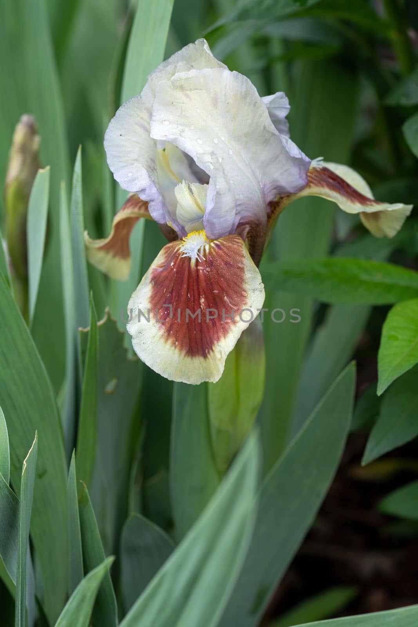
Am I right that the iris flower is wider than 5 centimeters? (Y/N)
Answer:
Y.
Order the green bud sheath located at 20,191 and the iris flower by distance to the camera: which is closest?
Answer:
iris flower
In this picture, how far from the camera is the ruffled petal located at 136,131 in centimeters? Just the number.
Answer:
23.0
